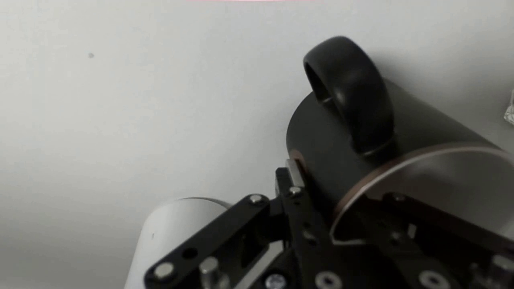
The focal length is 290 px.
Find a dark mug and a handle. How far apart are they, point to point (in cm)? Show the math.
Dark mug: pixel (375, 145), depth: about 11.4 cm
Handle: pixel (343, 74), depth: about 10.5 cm
Offset across the image: about 3.0 cm
Depth offset = 11.4 - 10.5 = 0.9 cm
Straight-line distance = sqrt(offset across the image^2 + depth offset^2) = sqrt(3.0^2 + 0.9^2) = 3.1 cm
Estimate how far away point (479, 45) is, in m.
0.181
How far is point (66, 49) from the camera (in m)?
0.156
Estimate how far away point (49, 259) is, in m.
0.235
